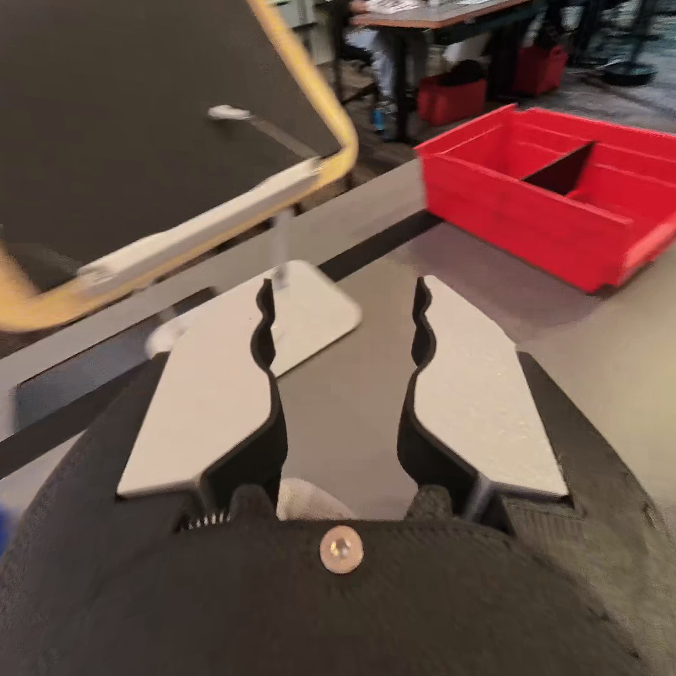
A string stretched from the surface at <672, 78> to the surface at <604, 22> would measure 104.6 cm.
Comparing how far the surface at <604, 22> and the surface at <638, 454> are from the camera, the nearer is the surface at <638, 454>.
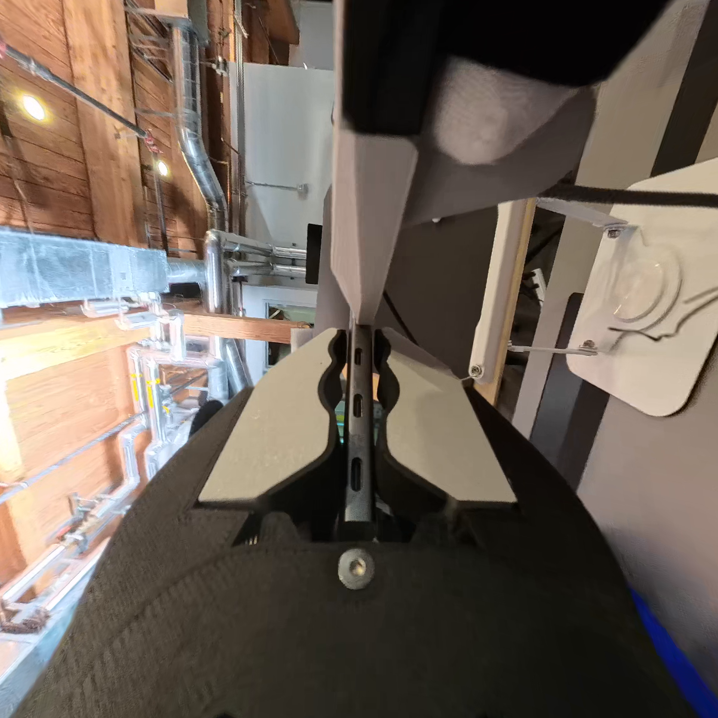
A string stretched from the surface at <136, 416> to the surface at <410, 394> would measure 333.9 cm.
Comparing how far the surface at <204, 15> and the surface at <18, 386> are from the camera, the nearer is the surface at <18, 386>.
